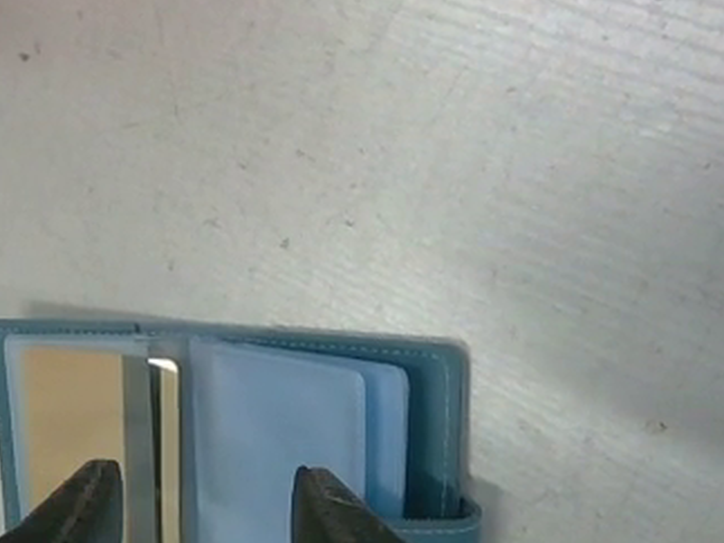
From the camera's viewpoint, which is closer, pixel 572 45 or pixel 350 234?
pixel 572 45

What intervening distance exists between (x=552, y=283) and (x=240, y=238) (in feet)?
0.286

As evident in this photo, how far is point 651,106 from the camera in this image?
0.692ft

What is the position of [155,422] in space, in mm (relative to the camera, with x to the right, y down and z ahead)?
(-64, 47, 266)

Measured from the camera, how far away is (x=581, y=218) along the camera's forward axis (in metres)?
0.219

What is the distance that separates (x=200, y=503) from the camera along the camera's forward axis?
26.8 cm

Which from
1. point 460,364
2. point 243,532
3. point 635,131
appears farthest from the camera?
point 243,532

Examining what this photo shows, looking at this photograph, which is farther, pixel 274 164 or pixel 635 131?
pixel 274 164

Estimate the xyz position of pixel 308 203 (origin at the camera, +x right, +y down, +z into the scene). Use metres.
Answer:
(-0.015, -0.018, 0.245)

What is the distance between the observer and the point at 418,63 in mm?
230

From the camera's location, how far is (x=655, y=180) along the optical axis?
21.3 centimetres

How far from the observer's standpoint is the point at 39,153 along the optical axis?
0.280 m

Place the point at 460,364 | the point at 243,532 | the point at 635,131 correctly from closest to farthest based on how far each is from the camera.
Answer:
the point at 635,131 → the point at 460,364 → the point at 243,532

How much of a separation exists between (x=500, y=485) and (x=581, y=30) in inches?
4.40

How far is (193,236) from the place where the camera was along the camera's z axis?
0.855ft

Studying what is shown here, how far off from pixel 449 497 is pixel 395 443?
0.022m

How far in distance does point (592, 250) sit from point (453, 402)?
0.165 ft

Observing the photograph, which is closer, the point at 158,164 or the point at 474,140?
the point at 474,140

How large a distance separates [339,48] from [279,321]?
7.6 cm

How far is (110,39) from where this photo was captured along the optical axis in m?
0.263

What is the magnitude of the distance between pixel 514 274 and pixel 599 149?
3.5cm

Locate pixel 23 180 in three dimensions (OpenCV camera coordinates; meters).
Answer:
(-0.112, -0.031, 0.283)

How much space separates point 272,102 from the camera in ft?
0.806
